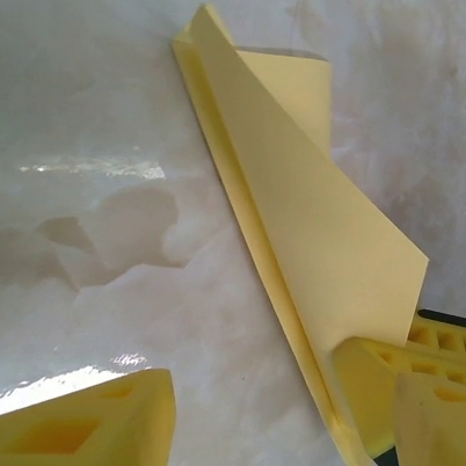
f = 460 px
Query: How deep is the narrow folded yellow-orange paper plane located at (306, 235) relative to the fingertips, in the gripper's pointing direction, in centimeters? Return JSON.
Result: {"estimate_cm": 6.4}
